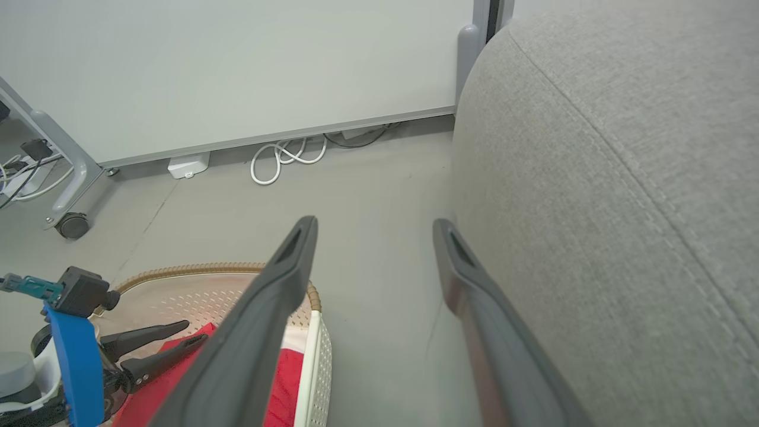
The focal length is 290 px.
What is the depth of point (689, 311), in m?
0.094
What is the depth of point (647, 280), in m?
0.108
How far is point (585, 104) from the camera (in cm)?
16.2
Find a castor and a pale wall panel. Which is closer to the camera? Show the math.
Castor: at (73, 225), depth: about 63.8 cm
Pale wall panel: at (237, 72), depth: about 56.7 cm
Depths: 56.7 < 63.8
Answer: pale wall panel
